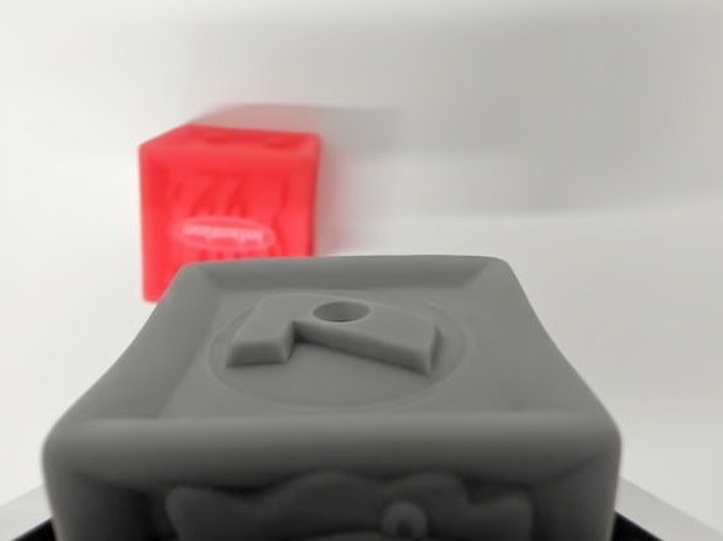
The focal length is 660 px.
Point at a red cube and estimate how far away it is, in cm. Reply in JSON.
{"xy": [225, 192], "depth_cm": 21.2}
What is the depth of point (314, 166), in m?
0.22
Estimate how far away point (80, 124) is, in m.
0.26
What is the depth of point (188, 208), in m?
0.21
